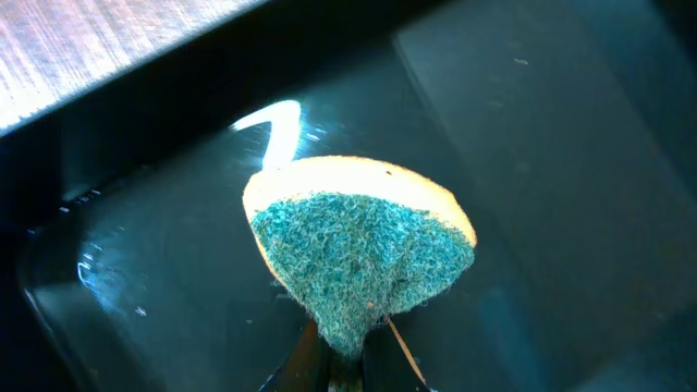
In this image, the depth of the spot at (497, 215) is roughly 13.4 cm.
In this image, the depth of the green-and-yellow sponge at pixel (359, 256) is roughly 7.5 cm.
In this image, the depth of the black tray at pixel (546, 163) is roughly 13.8 cm.
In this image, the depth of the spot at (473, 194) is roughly 13.4 cm.
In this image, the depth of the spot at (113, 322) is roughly 11.6 cm.
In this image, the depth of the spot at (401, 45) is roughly 13.5 cm.
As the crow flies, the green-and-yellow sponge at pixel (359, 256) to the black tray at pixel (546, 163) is 10.1 cm.
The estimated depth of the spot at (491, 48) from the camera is 13.9 cm.
